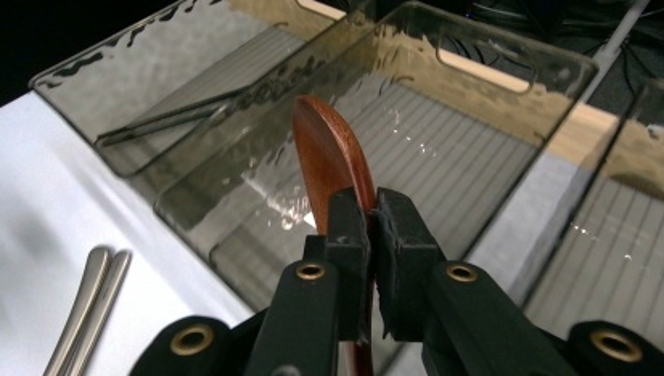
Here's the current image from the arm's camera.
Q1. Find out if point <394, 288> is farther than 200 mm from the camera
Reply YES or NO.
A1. NO

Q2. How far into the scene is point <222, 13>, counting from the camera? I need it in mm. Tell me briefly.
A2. That's 368 mm.

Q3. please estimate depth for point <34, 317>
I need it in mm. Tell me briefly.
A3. I'd say 246 mm.

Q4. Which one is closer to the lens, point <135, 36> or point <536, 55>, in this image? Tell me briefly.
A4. Going with point <536, 55>.

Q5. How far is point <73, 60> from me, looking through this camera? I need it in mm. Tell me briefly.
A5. 287 mm or so.

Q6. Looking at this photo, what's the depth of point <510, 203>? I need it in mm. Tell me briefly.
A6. Its depth is about 263 mm.

